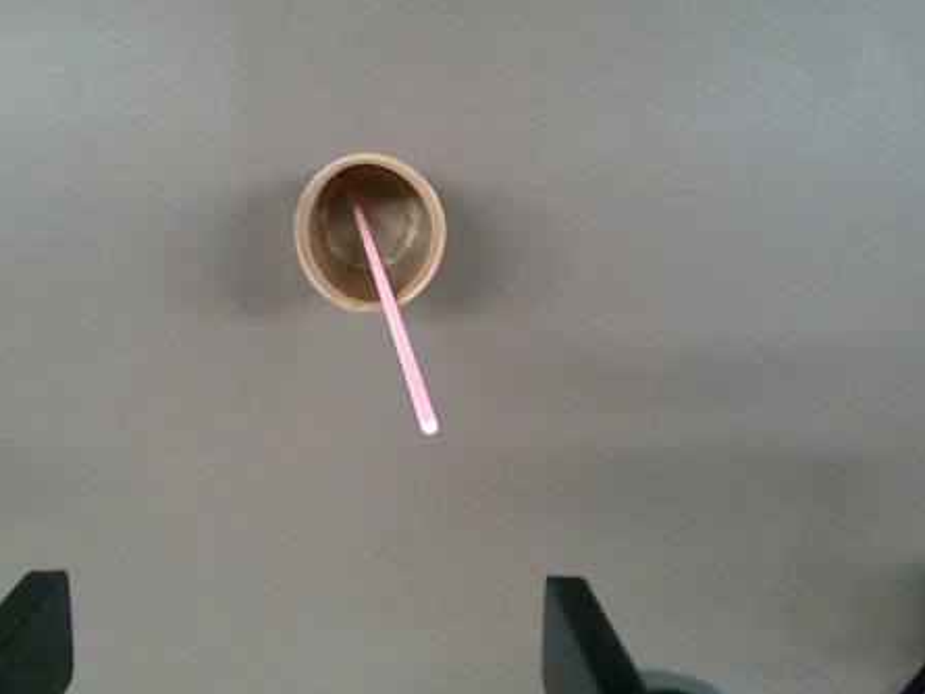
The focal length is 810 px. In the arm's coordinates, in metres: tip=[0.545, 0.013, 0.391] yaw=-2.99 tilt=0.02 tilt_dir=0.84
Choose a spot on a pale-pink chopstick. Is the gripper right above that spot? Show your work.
Pale-pink chopstick: at (420, 402)
Spot straight below the gripper: (356, 314)
Gap right in the picture ≈ 0.032 m
Gap up in the picture ≈ -0.013 m
Picture right, in the arm's axes = (cos(yaw), sin(yaw)) = (cos(-2.99), sin(-2.99)) = (-0.989, -0.151)
Picture up, in the arm's axes = (-sin(yaw), cos(yaw)) = (0.151, -0.989)
Move = gap right * picture right + gap up * picture up = 0.032 * (-0.989, -0.151) + (-0.013) * (0.151, -0.989) = (-0.034, 0.008) m
Target = tip + move = (0.545, 0.013) + (-0.034, 0.008) = (0.511, 0.021) m
Length of the move = sqrt((-0.034)^2 + 0.008^2) = 0.035 m
Lined up (within 0.02 m)? 0.035 >= 0.02, so no
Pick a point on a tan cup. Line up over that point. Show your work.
Tan cup: at (402, 208)
Spot straight below the gripper: (356, 314)
Gap right in the picture ≈ 0.031 m
Gap up in the picture ≈ 0.071 m
Picture right, in the arm's axes = (cos(yaw), sin(yaw)) = (cos(-2.99), sin(-2.99)) = (-0.989, -0.151)
Picture up, in the arm's axes = (-sin(yaw), cos(yaw)) = (0.151, -0.989)
Move = gap right * picture right + gap up * picture up = 0.031 * (-0.989, -0.151) + 0.071 * (0.151, -0.989) = (-0.020, -0.075) m
Target = tip + move = (0.545, 0.013) + (-0.020, -0.075) = (0.525, -0.062) m
Length of the move = sqrt((-0.020)^2 + (-0.075)^2) = 0.078 m
Already lined up (within 0.02 m)? 0.078 >= 0.02, so no
